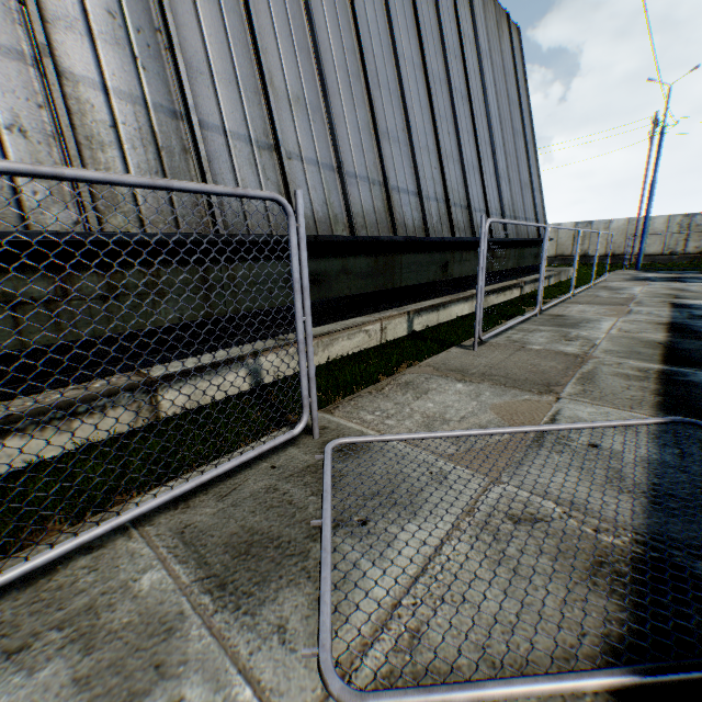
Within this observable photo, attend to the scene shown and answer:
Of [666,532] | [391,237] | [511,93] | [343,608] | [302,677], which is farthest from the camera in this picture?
[511,93]

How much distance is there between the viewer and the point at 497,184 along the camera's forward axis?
12906 millimetres

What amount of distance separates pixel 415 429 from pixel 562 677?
7.14 feet

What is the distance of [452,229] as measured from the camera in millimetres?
9992

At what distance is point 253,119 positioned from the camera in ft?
18.1

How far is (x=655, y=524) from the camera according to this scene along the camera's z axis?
2.21m

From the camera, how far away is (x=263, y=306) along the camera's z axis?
5668mm

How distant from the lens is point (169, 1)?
469 cm

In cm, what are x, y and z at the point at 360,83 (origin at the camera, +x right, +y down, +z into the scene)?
(20, -572, 752)

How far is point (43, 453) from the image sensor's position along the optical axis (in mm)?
3201

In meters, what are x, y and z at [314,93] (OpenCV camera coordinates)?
(-0.68, -4.77, 6.51)

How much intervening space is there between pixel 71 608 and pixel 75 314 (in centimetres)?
312

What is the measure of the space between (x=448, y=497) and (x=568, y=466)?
41.9 inches

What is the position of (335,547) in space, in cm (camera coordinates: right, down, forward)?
(-9, 118, 210)

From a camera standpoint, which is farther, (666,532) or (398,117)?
(398,117)

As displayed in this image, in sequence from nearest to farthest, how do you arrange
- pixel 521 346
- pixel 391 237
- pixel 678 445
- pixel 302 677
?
pixel 302 677 → pixel 678 445 → pixel 521 346 → pixel 391 237

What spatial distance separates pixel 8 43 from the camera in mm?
3502

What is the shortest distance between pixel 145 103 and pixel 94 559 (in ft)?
16.5

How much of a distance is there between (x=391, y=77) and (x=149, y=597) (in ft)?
34.1

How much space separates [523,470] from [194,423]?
3301 millimetres

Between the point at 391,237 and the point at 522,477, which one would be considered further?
the point at 391,237

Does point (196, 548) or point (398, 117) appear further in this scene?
point (398, 117)

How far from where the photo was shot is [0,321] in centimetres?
344
